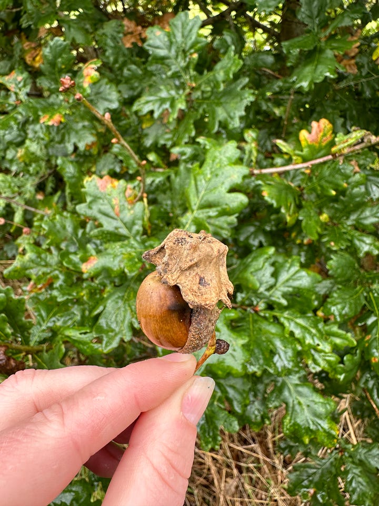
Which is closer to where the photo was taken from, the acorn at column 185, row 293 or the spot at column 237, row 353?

The acorn at column 185, row 293.

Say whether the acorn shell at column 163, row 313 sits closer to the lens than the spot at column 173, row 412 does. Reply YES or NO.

YES.

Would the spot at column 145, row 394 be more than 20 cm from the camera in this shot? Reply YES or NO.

NO.

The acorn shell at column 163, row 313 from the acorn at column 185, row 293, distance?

Approx. 1 cm.

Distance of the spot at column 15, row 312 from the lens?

Approx. 21 cm.

